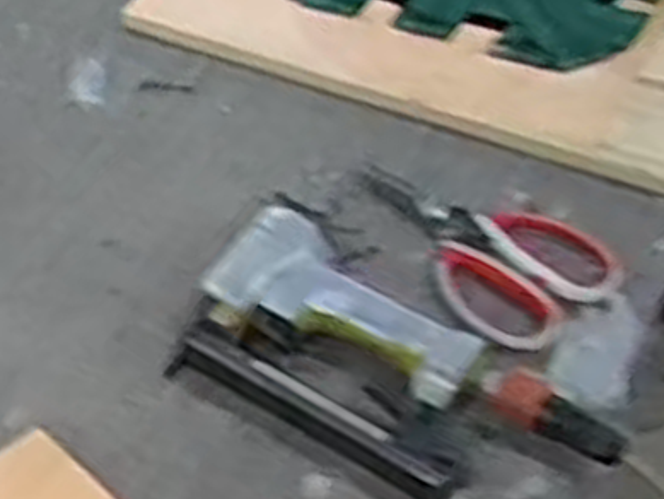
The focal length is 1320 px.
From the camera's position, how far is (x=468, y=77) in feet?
3.15

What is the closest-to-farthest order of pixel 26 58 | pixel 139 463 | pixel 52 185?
pixel 139 463 < pixel 52 185 < pixel 26 58

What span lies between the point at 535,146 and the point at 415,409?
0.24 meters

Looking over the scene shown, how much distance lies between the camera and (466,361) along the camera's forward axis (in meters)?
0.78

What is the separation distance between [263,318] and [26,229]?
0.620 feet

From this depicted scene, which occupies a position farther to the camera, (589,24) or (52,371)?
(589,24)

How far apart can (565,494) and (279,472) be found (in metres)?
0.16

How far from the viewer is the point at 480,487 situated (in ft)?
2.47

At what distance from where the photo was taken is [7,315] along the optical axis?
830 millimetres

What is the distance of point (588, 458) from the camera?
0.75 m

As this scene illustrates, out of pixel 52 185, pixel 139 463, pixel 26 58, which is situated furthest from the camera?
pixel 26 58

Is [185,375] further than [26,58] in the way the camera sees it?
No

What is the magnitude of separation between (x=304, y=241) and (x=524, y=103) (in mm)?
214

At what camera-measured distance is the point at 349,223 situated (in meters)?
0.88

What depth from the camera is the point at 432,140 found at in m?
0.93

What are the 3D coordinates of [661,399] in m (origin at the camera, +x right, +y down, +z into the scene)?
(0.328, 0.150, 1.396)

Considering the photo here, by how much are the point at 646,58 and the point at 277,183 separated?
27.5 centimetres

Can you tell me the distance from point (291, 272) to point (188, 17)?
0.30 meters

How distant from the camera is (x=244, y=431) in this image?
2.525 ft

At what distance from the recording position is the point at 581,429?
75.4 centimetres

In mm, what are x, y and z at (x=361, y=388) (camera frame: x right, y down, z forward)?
(16, 81, 777)

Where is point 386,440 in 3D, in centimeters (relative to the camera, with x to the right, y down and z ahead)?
(3.0, 10.7, 75.5)
